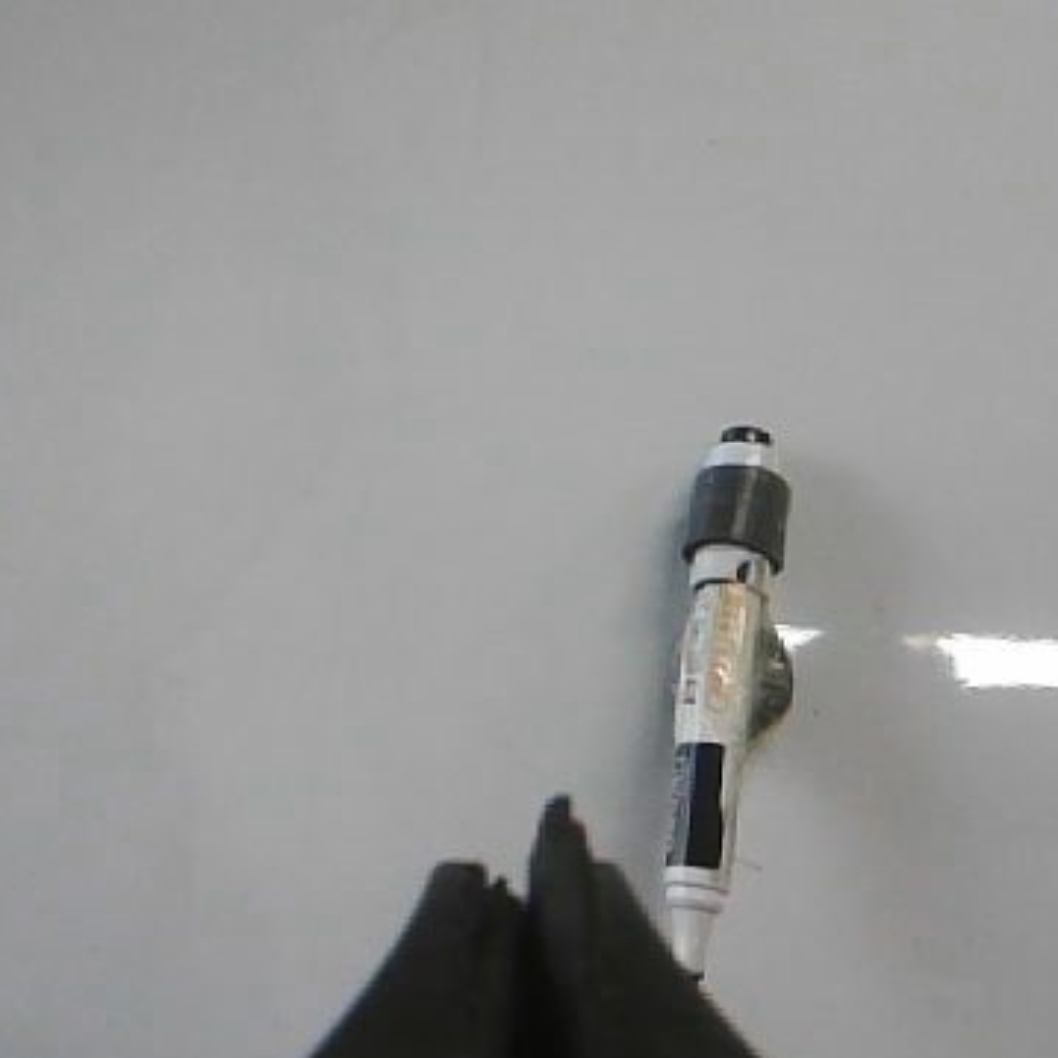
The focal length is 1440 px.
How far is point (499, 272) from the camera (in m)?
0.374
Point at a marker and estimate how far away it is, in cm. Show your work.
Location: (723, 708)
Edges: (718, 916), (748, 428)
Span in the image = sqrt((748 - 718)^2 + (916 - 428)^2) = 489 px
Actual span ≈ 11.8 cm
Distance = focal length * actual span / span in the image = 1440 * 11.8 / 489 = 34.7 cm
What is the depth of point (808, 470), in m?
0.362
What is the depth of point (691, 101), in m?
0.374
